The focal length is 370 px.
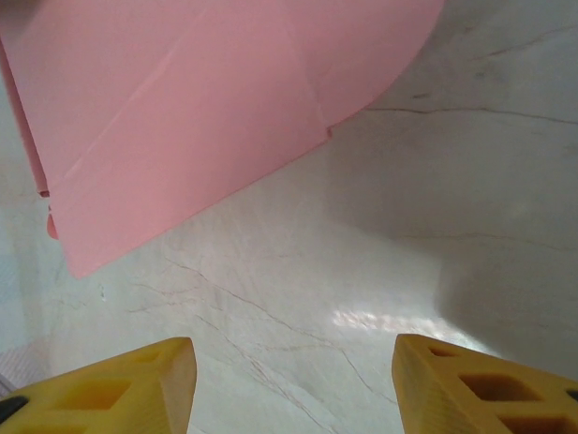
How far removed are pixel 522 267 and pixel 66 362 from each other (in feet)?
1.23

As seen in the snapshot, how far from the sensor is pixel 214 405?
0.18 metres

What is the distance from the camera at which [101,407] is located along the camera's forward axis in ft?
0.24

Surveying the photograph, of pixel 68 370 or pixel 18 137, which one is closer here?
pixel 18 137

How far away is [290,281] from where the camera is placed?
0.14 metres

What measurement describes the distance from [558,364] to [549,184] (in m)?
0.04

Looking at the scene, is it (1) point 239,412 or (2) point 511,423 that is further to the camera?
(1) point 239,412

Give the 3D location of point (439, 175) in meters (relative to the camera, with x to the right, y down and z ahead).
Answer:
(0.039, -0.011, 0.095)

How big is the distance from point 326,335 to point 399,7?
0.10m

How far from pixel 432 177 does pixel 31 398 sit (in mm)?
98

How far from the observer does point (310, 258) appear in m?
0.13

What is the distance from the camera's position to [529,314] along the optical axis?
88 mm

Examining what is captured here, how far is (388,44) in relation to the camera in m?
0.10

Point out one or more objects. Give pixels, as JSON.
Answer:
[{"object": "box", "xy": [198, 114]}]

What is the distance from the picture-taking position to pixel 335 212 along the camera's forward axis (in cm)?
11.8

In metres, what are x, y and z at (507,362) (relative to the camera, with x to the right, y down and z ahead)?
(0.044, 0.029, 0.073)

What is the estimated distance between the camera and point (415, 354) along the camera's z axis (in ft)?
0.26

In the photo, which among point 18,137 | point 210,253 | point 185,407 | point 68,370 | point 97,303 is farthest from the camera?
point 68,370
